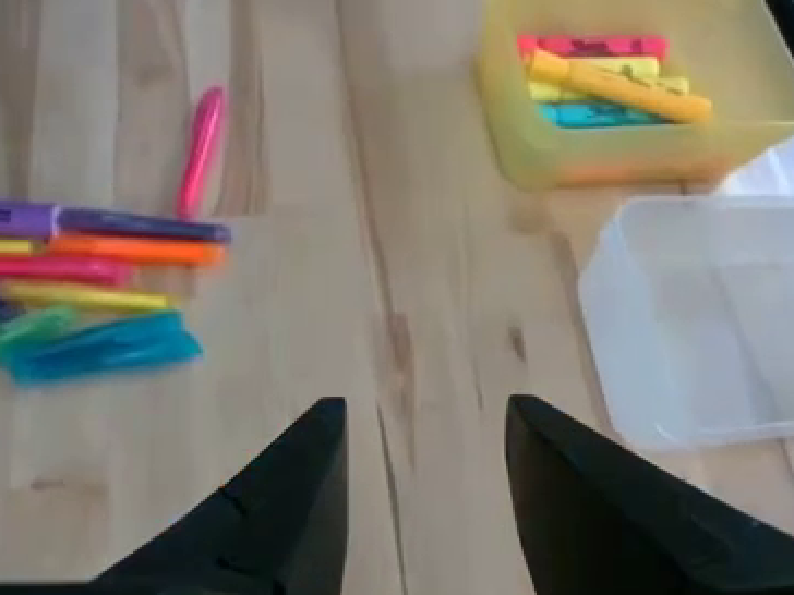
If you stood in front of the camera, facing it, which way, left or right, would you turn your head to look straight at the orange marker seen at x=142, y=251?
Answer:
Right.
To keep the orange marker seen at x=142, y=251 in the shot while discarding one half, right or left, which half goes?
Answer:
Right.
